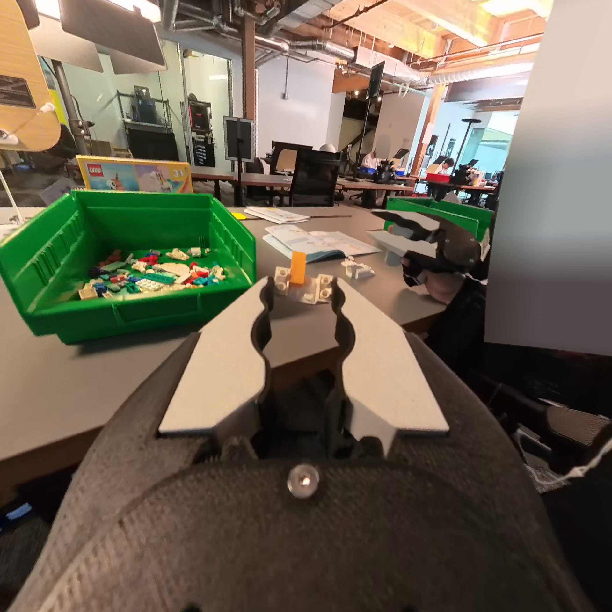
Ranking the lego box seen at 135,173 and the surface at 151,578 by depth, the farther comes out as the lego box seen at 135,173.
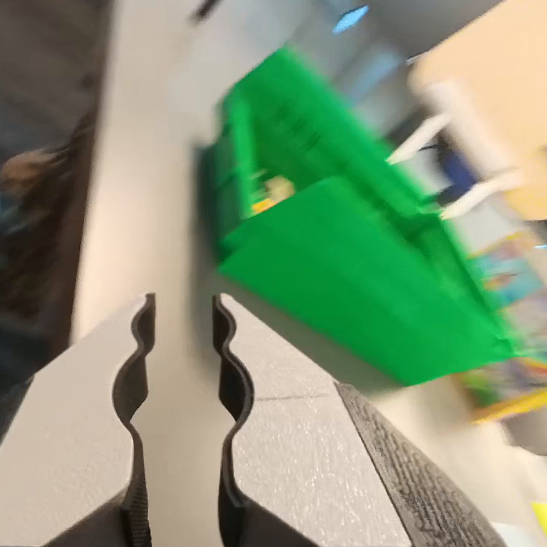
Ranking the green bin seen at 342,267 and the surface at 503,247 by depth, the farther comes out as the surface at 503,247.
